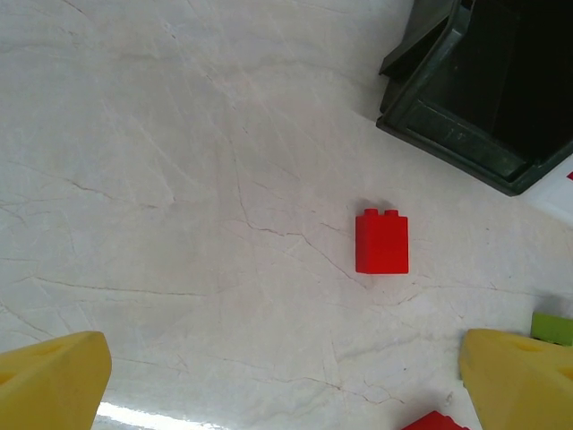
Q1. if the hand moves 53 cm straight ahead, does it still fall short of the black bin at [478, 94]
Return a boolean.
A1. False

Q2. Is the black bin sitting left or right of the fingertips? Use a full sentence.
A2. In this image, the black bin sits on the gripper's right.

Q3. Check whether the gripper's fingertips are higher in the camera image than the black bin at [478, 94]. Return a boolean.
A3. False.

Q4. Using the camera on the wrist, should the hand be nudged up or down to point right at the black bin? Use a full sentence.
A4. To be aimed dead at the black bin, I should move in my camera view up.

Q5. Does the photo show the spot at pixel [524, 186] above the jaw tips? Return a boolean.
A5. True.

